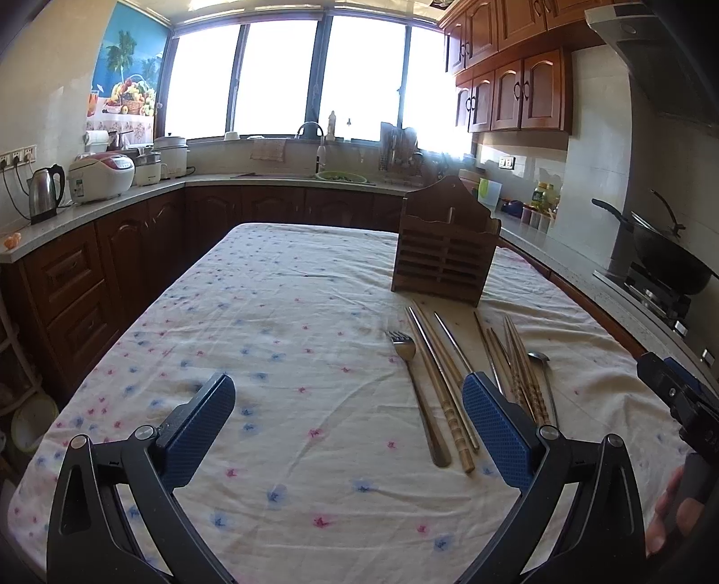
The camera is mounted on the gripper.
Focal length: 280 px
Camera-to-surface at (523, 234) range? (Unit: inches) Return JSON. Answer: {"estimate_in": 31}
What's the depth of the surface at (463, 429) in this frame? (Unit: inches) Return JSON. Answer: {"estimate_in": 8}
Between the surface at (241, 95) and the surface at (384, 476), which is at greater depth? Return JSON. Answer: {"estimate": "surface at (241, 95)"}
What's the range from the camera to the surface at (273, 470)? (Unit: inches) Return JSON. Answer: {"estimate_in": 6}
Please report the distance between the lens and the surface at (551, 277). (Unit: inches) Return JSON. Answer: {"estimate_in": 23}
